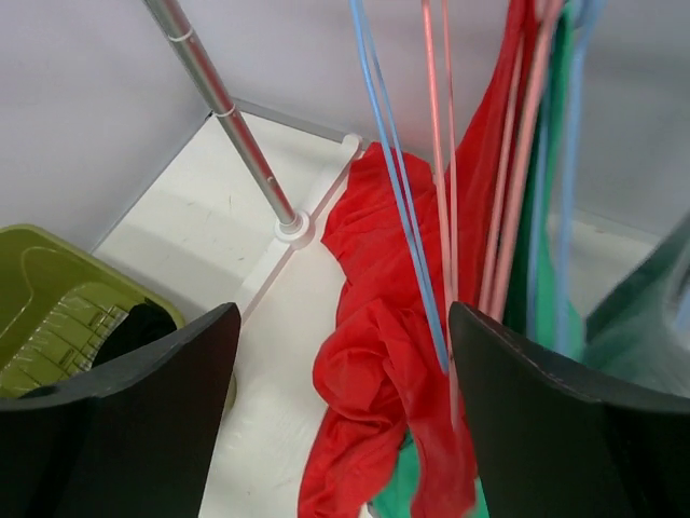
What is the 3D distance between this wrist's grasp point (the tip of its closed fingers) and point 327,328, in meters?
0.423

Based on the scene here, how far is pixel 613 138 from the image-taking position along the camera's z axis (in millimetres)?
467

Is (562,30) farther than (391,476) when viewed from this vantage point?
No

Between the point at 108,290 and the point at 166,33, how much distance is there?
1.411 ft

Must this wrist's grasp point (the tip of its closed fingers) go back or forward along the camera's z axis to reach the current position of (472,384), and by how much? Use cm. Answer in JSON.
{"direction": "back", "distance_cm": 2.9}

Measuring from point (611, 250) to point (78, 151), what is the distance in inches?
32.20

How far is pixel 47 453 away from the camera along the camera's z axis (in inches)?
2.19

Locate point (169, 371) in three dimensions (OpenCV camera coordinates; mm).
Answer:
(-38, 23, 91)

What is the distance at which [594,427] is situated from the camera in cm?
6.0

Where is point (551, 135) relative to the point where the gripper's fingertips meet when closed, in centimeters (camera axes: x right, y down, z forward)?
(14.2, -10.6, 13.6)

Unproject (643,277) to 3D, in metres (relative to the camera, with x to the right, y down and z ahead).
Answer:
(0.239, 0.011, 0.336)

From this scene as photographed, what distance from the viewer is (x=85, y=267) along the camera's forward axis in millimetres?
592

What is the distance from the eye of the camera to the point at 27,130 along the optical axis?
0.616 m

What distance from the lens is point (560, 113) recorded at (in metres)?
0.286

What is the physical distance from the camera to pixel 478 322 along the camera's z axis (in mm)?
120

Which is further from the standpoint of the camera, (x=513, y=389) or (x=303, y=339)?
(x=303, y=339)

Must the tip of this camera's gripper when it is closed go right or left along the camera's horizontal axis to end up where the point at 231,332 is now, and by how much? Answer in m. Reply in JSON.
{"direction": "left", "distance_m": 0.036}

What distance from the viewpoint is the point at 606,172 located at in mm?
507

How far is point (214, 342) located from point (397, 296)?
389 mm

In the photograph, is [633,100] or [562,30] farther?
[633,100]

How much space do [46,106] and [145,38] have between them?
20.0 centimetres

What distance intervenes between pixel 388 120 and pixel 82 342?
1.851 ft

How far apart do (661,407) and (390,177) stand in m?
0.551

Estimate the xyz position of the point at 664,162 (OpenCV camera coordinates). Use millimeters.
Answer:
(351, -112, 458)

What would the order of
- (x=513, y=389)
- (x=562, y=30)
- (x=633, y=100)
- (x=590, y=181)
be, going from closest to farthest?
(x=513, y=389) < (x=562, y=30) < (x=633, y=100) < (x=590, y=181)

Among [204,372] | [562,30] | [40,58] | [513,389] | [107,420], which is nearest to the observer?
[107,420]

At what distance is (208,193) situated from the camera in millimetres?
724
